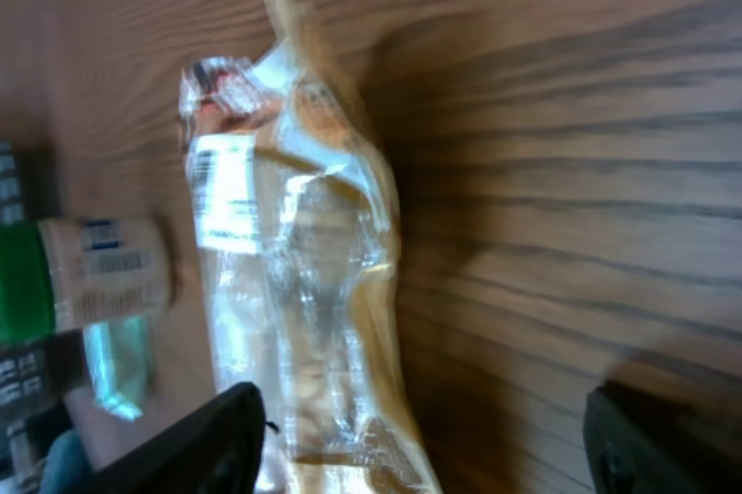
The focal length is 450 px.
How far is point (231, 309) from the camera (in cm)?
14.8
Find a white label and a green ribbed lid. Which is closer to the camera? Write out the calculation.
White label: at (221, 153), depth: about 14.3 cm
Green ribbed lid: at (24, 317), depth: about 23.0 cm
Comparison: 14.3 < 23.0
Closer to the camera: white label
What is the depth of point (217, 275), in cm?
15.0
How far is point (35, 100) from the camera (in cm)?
58.8
